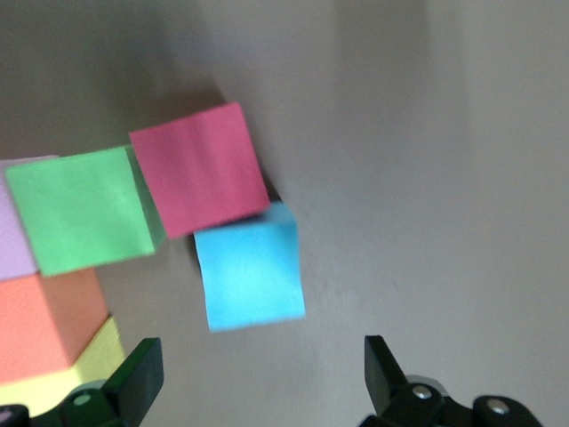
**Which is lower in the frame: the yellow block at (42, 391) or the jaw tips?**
the yellow block at (42, 391)

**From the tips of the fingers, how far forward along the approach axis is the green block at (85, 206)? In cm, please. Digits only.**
1.4

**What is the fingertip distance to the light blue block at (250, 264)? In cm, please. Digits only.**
4.4

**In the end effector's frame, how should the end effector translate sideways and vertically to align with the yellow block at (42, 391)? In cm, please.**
12.3 left; 4.0 down

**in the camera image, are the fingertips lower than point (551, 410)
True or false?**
false

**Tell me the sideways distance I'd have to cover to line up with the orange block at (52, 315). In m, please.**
0.114 left

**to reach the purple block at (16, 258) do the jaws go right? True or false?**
false

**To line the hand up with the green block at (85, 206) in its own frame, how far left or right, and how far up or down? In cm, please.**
8.9 left; 6.3 up

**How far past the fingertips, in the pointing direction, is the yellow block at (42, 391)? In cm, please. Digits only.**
2.0

